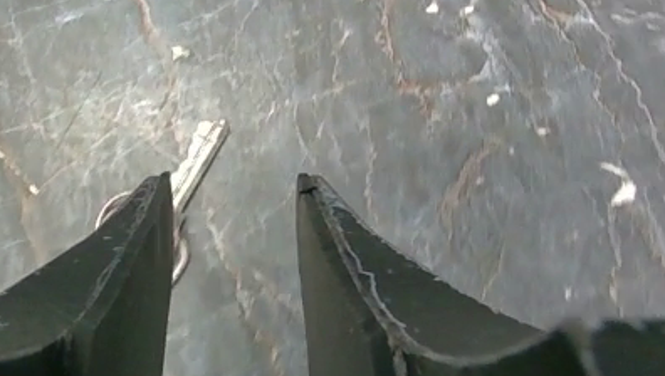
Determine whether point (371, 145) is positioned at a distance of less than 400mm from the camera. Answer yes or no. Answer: Yes
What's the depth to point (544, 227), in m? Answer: About 0.203m
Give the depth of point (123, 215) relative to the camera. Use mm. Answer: About 117mm
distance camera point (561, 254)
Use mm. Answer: About 203mm
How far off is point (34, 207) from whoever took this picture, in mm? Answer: About 194mm
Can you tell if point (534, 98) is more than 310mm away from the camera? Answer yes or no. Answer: No
